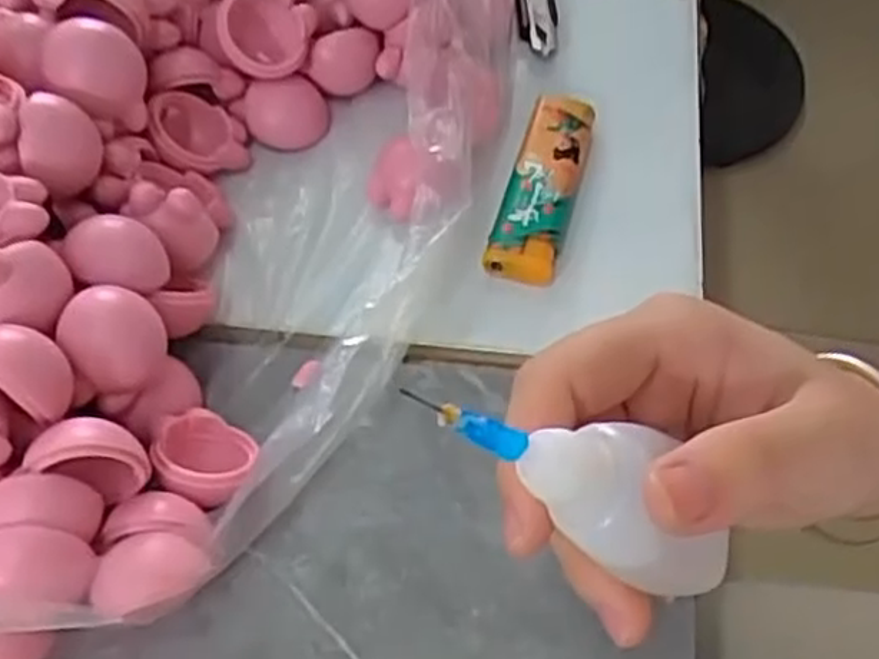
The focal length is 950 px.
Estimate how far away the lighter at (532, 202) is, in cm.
33.2
